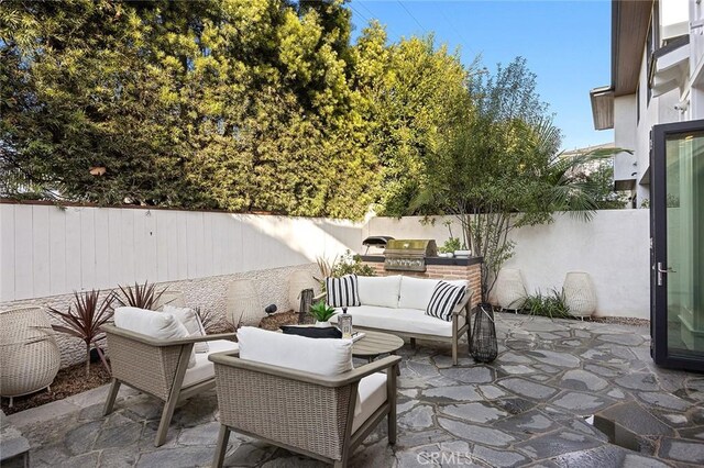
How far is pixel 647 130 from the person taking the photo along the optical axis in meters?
8.06

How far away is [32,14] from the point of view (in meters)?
3.91

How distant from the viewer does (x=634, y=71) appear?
9578mm

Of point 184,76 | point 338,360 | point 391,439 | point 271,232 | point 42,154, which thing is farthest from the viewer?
point 271,232

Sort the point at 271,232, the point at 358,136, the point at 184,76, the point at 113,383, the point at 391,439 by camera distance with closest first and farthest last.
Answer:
1. the point at 391,439
2. the point at 113,383
3. the point at 184,76
4. the point at 271,232
5. the point at 358,136

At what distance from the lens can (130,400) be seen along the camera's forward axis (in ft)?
11.6

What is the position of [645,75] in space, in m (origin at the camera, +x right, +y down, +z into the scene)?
(6.68, -3.62, 8.62)

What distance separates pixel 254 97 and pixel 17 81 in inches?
122

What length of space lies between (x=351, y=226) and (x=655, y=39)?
22.3 ft

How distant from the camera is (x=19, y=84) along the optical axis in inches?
150

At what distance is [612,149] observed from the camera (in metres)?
7.12

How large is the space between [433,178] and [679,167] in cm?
395

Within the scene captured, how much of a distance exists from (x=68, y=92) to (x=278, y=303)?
4403 millimetres

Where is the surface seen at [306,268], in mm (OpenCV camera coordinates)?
(-922, 700, 7641)

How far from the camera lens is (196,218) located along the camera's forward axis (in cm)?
555

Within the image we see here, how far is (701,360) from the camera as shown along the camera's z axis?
4.02 m

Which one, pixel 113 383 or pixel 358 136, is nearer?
pixel 113 383

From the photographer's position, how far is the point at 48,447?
9.06ft

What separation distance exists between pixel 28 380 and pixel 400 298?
414 centimetres

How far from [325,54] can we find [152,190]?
4073 millimetres

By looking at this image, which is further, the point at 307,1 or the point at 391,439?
the point at 307,1

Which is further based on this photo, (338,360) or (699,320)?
(699,320)

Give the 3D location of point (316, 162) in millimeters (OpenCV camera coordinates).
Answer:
(-705, -1422, 7465)
